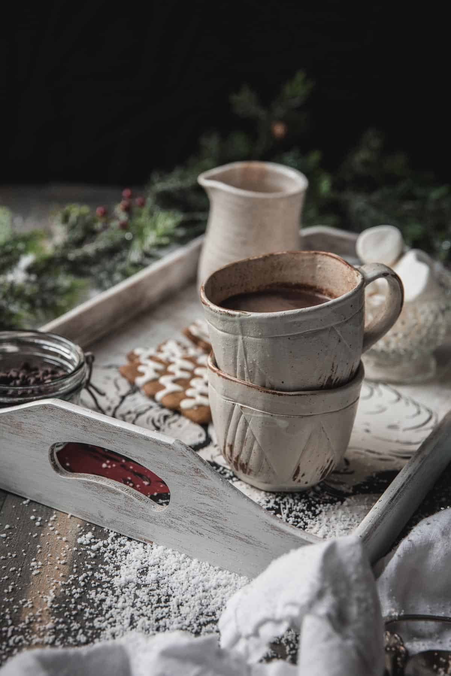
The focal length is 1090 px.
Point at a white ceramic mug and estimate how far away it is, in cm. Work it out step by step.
Location: (297, 330)
Endpoints: (208, 330), (401, 307)
Span in pixels = √((401 - 208)² + (330 - 307)²) = 194 px
Actual span ≈ 10.7 cm
Depth = focal length × actual span / span in pixels = 1090 × 10.7 / 194 = 60.1 cm
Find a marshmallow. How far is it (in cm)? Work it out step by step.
Location: (380, 244)
Endpoints: (356, 249), (403, 240)
Span in pixels = √((403 - 356)² + (249 - 240)²) = 48 px
Actual span ≈ 3.4 cm
Depth = focal length × actual span / span in pixels = 1090 × 3.4 / 48 = 77.2 cm
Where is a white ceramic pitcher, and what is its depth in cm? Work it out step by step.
Location: (250, 211)
Endpoints: (197, 281), (292, 170)
Span in pixels = √((292 - 197)² + (281 - 170)²) = 146 px
Actual span ≈ 10.7 cm
Depth = focal length × actual span / span in pixels = 1090 × 10.7 / 146 = 79.9 cm
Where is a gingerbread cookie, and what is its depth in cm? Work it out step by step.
Location: (172, 378)
Endpoints: (132, 351), (210, 411)
Span in pixels = √((210 - 132)² + (411 - 351)²) = 98 px
Actual span ≈ 6.7 cm
Depth = focal length × actual span / span in pixels = 1090 × 6.7 / 98 = 74.5 cm
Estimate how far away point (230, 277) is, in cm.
65.2
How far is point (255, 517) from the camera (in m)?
0.576
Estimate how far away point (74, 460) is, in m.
0.667
